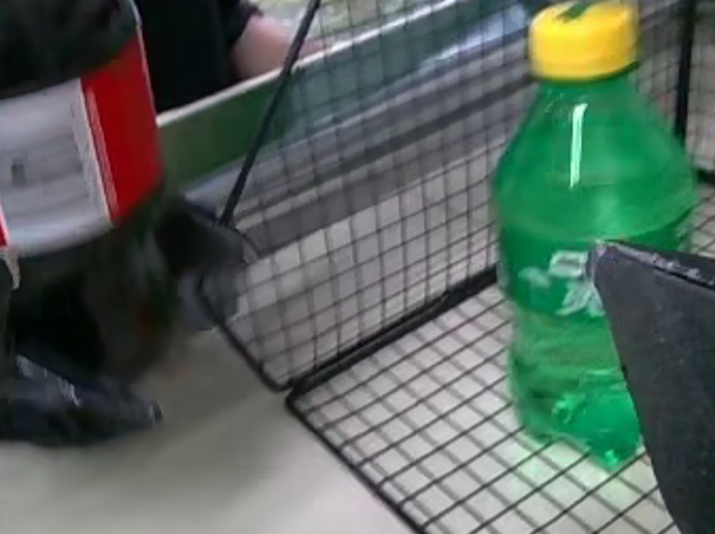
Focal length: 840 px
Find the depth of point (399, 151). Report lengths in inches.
18.7 in

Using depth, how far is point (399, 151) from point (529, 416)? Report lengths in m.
0.198 m

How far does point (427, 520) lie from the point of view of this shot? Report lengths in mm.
297 mm

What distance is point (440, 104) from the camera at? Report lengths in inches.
19.0 in

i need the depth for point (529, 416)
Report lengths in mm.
324 mm

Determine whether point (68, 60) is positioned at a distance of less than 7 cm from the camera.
No

